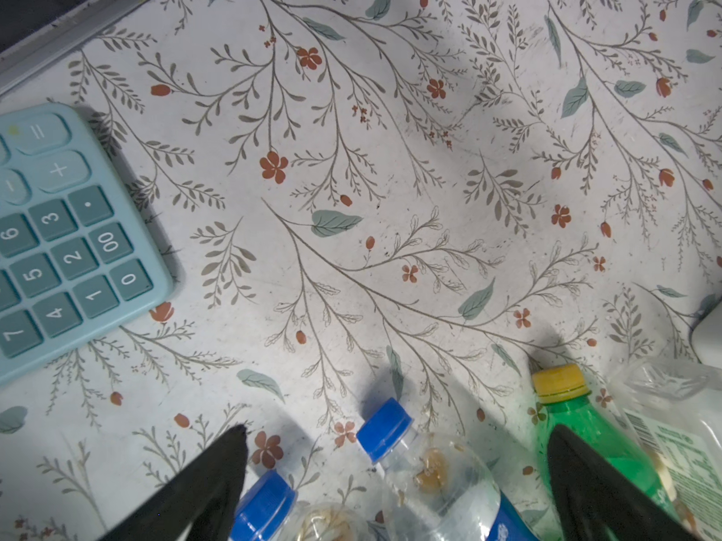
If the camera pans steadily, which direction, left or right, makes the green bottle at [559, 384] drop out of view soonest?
Left

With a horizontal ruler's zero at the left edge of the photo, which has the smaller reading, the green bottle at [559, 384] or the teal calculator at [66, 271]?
The teal calculator

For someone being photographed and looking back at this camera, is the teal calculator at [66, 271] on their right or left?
Right

